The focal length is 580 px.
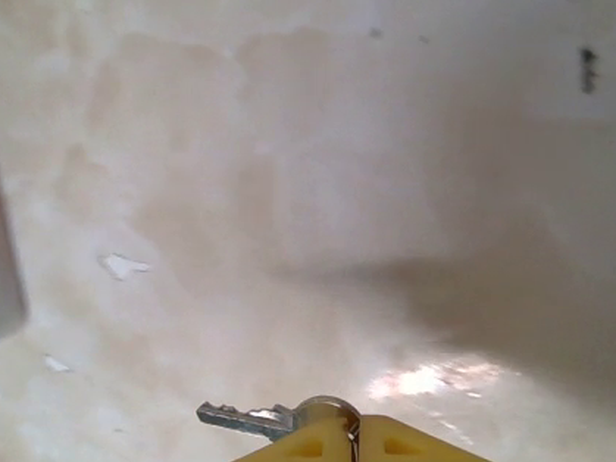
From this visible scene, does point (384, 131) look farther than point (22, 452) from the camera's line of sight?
No

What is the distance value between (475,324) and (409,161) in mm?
31

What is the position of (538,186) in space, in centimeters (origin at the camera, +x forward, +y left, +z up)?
(8.8, -3.6, 0.7)

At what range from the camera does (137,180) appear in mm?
133

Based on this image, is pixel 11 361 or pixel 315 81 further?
pixel 11 361

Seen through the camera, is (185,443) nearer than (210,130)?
No

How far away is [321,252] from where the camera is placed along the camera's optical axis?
0.113 metres

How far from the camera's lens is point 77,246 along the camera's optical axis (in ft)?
0.499

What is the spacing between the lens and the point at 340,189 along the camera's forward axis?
10.6 centimetres

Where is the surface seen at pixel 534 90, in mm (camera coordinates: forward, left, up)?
(83, -34, 21)

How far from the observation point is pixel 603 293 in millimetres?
87

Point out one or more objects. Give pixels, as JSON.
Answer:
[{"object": "key", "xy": [243, 420]}]

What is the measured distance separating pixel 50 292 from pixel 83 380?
28 mm

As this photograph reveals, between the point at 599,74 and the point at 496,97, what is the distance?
0.58 inches

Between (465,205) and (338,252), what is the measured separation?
0.089 feet

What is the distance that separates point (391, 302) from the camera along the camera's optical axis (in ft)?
0.354

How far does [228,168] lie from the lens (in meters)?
0.118

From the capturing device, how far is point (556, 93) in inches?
3.23
